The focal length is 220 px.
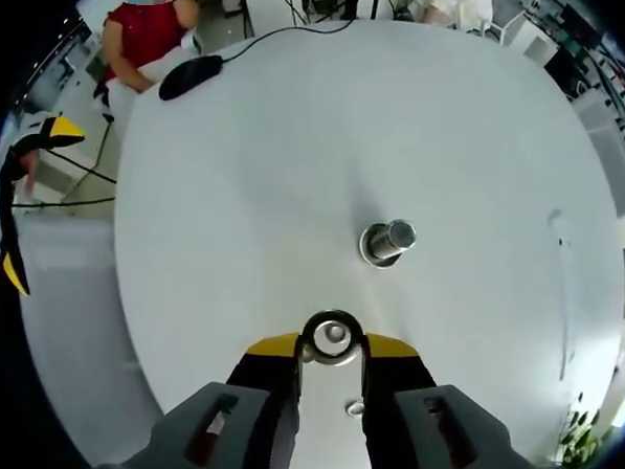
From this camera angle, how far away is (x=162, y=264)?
19.8 cm

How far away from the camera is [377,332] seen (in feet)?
0.567

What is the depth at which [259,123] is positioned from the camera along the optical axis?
21.9cm

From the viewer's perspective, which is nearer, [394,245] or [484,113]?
[394,245]

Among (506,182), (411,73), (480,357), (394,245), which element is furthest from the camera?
(411,73)

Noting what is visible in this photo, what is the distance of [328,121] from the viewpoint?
0.213 metres

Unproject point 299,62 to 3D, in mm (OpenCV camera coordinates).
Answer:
(-20, -237, 238)

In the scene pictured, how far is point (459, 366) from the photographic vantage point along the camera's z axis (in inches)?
6.21

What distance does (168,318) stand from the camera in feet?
0.615

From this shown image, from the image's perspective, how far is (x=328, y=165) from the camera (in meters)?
0.203

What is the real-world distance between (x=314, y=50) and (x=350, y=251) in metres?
0.291

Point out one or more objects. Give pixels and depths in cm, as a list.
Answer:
- white table [243,193]: 20.4 cm
- large bolt [386,240]: 13.0 cm
- big washer [315,345]: 12.1 cm

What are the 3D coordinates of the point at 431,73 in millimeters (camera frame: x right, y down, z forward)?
(169, -236, 225)

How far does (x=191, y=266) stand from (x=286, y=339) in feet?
0.479

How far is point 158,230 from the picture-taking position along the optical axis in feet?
0.675

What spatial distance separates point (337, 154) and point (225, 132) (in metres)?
0.130

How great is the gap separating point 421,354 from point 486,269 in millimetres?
108

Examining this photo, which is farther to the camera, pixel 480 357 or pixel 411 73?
pixel 411 73
